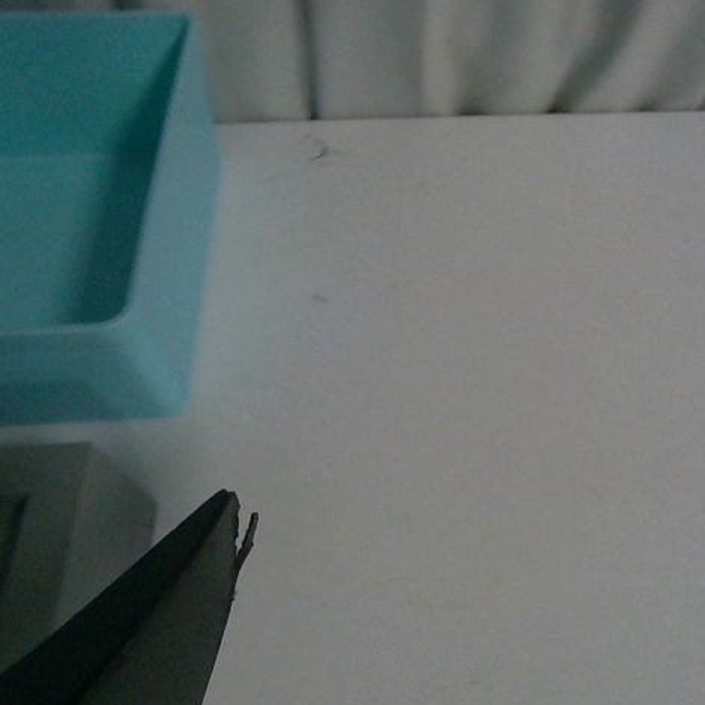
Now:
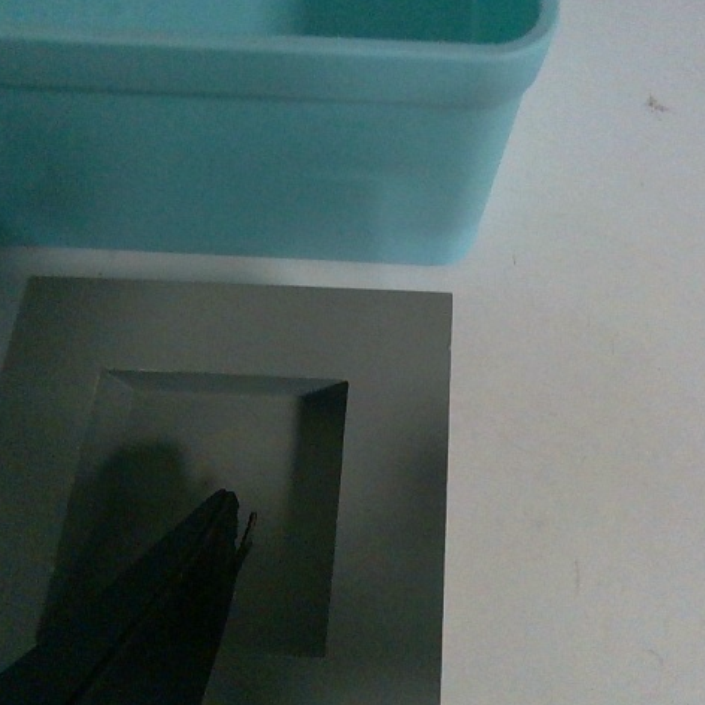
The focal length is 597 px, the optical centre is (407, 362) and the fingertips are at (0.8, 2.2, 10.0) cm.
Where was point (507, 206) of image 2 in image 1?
[215, 373]
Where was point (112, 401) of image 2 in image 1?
out of view
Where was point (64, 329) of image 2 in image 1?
out of view
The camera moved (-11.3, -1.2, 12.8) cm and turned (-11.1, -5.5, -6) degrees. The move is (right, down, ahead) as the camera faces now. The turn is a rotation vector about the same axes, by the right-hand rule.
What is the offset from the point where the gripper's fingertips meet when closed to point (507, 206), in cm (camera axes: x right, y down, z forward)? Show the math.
In image 1: (215, 373)
Lens distortion: small
Corrected for the turn = (215, 373) rotated by (11.1, 5.5, 6) degrees = (280, 240)
Parallax in x = 280 - 507 = -227 px
Pixels from centre = 280 - 407 = -127 px
Depth = (focal length * move right - pixels from centre * move ahead) / parallax = (597 * (-11.3) - (-127) * 12.8) / (-227) = (-6746.1 - (-1625.6)) / (-227) = -5120.5 / (-227) = 22.6 cm
Right of the camera = (x - centre x) * depth / focal length = (507 - 407) * 22.6 / 597 = 3.8 cm
Down from the camera = (y - centre y) * depth / focal length = (206 - 362) * 22.6 / 597 = -5.9 cm
Offset = (right, down, depth) - fingertips = (3.8, -5.9, 22.6) - (0.8, 2.2, 10.0) = (3.0, -8.1, 12.6) cm
Between the fingers? no
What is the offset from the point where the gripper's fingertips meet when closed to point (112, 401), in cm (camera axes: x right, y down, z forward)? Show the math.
In image 1: out of view, so can't triangulate
Depth: about 12.4 cm
Right of the camera = (x - centre x) * depth / focal length = (112 - 407) * 12.4 / 597 = -6.1 cm
Down from the camera = (y - centre y) * depth / focal length = (401 - 362) * 12.4 / 597 = 0.8 cm
Offset = (right, down, depth) - fingertips = (-6.1, 0.8, 12.4) - (0.8, 2.2, 10.0) = (-6.9, -1.4, 2.4) cm
Between the fingers? no
